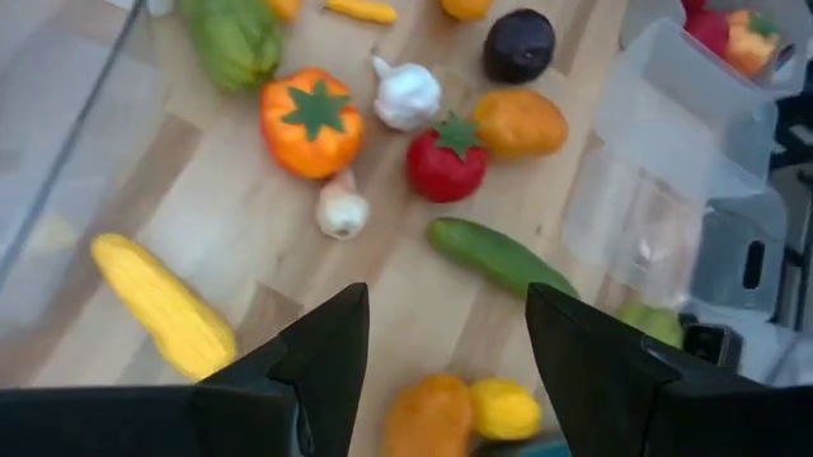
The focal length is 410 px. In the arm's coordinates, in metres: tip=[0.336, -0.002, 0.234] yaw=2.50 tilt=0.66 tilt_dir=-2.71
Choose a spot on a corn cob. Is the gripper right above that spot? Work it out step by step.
Corn cob: at (165, 306)
Spot straight below the gripper: (319, 319)
Offset right in the picture: about -0.105 m
Offset up in the picture: about 0.007 m
Picture right, in the arm's axes = (cos(yaw), sin(yaw)) = (cos(2.50), sin(2.50)) = (-0.801, 0.598)
Picture up, in the arm's axes = (-sin(yaw), cos(yaw)) = (-0.598, -0.801)
Move = offset right * picture right + offset up * picture up = -0.105 * (-0.801, 0.598) + 0.007 * (-0.598, -0.801) = (0.080, -0.068) m
New position = tip + move = (0.336, -0.002) + (0.080, -0.068) = (0.416, -0.070) m
Length of the move = sqrt(0.080^2 + (-0.068)^2) = 0.105 m
Lined up (within 0.02 m)? 0.105 >= 0.02, so no
